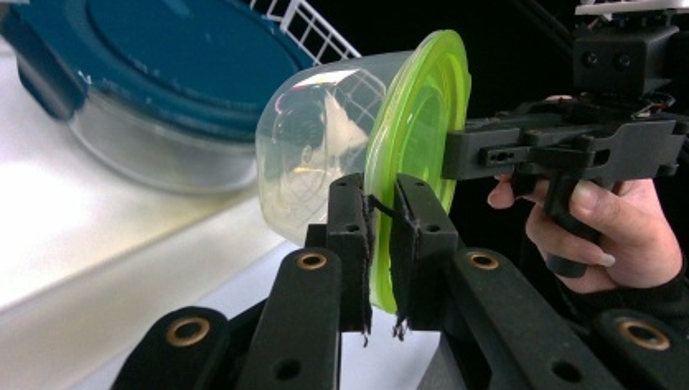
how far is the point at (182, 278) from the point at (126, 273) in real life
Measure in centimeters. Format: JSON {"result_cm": 5.1}
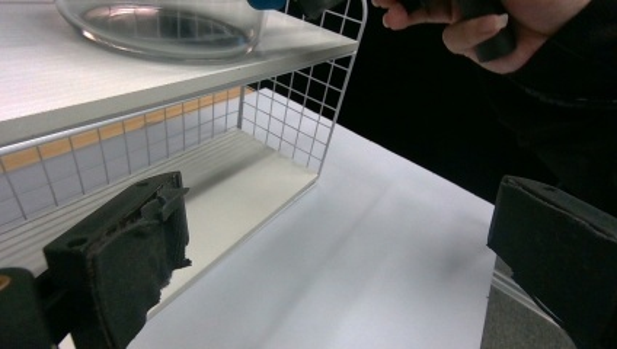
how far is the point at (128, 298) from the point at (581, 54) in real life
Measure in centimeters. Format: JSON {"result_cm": 26.9}
